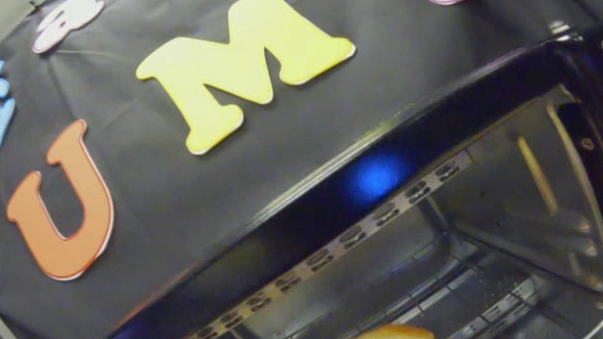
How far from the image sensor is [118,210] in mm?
491

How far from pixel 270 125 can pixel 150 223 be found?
10.71 inches

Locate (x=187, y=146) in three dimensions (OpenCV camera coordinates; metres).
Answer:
(-0.191, -0.052, 0.508)

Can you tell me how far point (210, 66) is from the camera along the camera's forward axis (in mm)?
538

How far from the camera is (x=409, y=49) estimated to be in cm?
51.4

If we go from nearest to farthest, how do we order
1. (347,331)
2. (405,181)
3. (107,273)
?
1. (405,181)
2. (347,331)
3. (107,273)

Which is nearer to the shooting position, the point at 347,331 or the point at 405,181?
the point at 405,181

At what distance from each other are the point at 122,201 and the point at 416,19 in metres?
0.657

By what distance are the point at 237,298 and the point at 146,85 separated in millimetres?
578

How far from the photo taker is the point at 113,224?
1.599 ft

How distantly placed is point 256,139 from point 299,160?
0.079 metres

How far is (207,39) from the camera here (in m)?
0.550

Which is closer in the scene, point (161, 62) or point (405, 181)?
point (405, 181)

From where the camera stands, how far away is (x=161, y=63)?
1.785ft

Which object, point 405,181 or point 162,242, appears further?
point 162,242

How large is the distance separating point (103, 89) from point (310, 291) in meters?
0.589

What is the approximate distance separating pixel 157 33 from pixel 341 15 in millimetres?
366

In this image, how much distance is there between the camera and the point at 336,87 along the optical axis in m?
0.513

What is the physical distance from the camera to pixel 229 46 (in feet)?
1.784

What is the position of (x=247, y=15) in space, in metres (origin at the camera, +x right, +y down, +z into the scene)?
(-0.111, -0.359, 0.554)

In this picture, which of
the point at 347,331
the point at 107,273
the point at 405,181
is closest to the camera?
the point at 405,181

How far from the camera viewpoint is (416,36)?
0.517 meters

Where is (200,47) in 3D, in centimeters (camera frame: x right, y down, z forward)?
(-19.4, -27.8, 54.7)
